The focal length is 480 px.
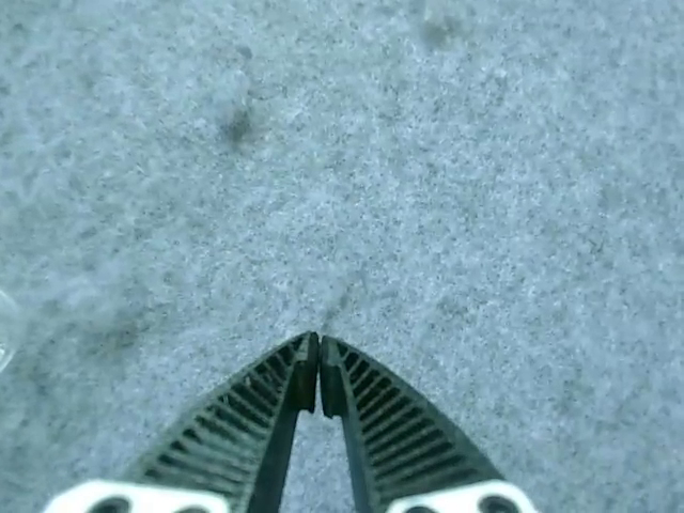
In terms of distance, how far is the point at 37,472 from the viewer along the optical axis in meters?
0.138

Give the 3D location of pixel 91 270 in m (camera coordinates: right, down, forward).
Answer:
(-0.087, 0.005, 0.160)

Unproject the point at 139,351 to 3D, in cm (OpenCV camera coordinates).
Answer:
(-6.8, 3.0, 15.3)

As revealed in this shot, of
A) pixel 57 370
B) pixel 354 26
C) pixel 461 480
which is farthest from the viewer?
pixel 354 26

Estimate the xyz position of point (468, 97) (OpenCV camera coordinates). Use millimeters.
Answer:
(47, -66, 201)

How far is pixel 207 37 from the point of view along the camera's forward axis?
0.200 metres

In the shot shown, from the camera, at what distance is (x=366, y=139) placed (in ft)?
0.620

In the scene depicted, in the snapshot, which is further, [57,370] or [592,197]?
[592,197]

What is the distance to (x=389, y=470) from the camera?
0.081m

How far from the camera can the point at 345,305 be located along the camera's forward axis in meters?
0.164

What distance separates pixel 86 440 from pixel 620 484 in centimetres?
16.4

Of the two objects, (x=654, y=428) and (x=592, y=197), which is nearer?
(x=654, y=428)

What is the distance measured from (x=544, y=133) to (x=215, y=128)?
0.131 metres

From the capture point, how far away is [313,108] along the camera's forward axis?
7.56 inches

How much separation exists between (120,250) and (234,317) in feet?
0.150

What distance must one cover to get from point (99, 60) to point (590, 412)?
0.730 feet

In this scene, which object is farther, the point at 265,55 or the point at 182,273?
the point at 265,55

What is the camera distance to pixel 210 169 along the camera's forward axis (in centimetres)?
17.8

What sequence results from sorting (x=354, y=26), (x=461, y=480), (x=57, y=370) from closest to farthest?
(x=461, y=480) → (x=57, y=370) → (x=354, y=26)

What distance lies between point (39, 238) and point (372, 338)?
4.60 inches

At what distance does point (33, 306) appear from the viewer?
0.154 meters

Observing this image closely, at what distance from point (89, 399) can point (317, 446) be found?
0.071 meters

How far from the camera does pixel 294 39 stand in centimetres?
20.4
